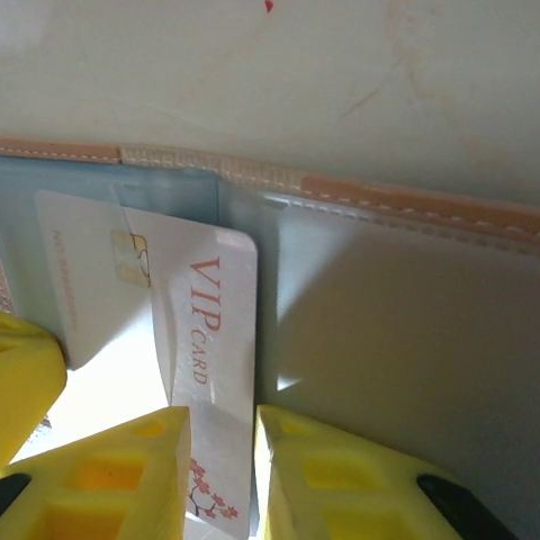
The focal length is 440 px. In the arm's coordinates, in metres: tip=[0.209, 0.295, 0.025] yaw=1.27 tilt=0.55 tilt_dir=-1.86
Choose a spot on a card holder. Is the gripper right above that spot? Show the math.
Card holder: pixel (417, 320)
Where the gripper would land: (225, 425)
Offset right in the image ≈ 0.031 m
Offset up in the image ≈ 0.034 m
Image right, in the arm's axes = (cos(yaw), sin(yaw)) = (cos(1.27), sin(1.27)) = (0.296, 0.955)
Image up, in the arm's axes = (-sin(yaw), cos(yaw)) = (-0.955, 0.296)
Move = offset right × image right + offset up × image up = 0.031 × (0.296, 0.955) + 0.034 × (-0.955, 0.296) = (-0.023, 0.040) m
Target = tip + move = (0.209, 0.295) + (-0.023, 0.040) = (0.186, 0.335) m
Length of the move = √((-0.023)² + 0.040²) = 0.046 m
Lined up (within 0.02 m)? 0.046 ≥ 0.02, so no
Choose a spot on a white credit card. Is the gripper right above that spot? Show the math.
White credit card: pixel (155, 291)
Where the gripper would land: (225, 425)
Offset right in the image ≈ -0.016 m
Offset up in the image ≈ 0.028 m
Image right, in the arm's axes = (cos(yaw), sin(yaw)) = (cos(1.27), sin(1.27)) = (0.296, 0.955)
Image up, in the arm's axes = (-sin(yaw), cos(yaw)) = (-0.955, 0.296)
Move = offset right × image right + offset up × image up = -0.016 × (0.296, 0.955) + 0.028 × (-0.955, 0.296) = (-0.031, -0.007) m
Target = tip + move = (0.209, 0.295) + (-0.031, -0.007) = (0.178, 0.288) m
Length of the move = √((-0.031)² + (-0.007)²) = 0.032 m
Lined up (within 0.02 m)? 0.032 ≥ 0.02, so no
